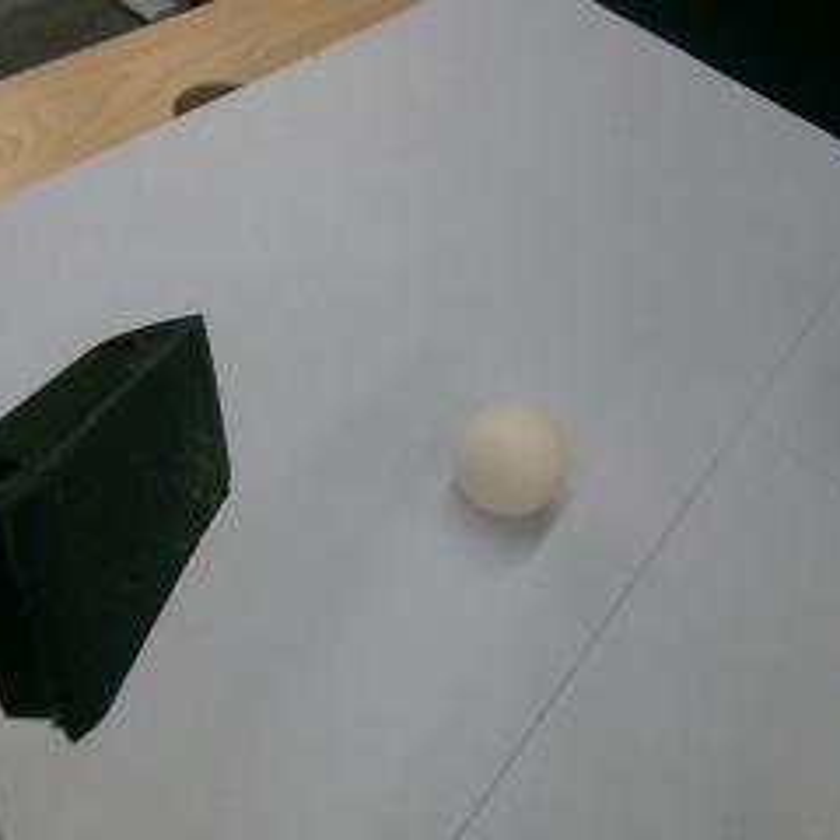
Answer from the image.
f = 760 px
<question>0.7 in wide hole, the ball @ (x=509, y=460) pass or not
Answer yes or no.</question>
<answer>no</answer>
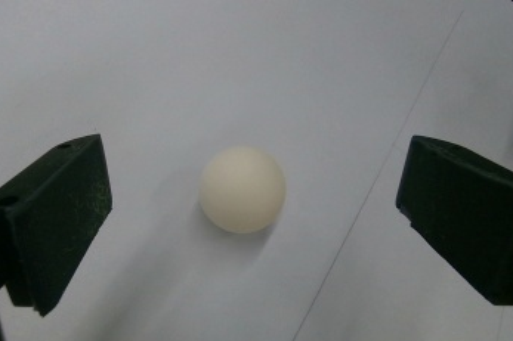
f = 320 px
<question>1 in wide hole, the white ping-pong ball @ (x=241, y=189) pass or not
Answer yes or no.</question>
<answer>no</answer>
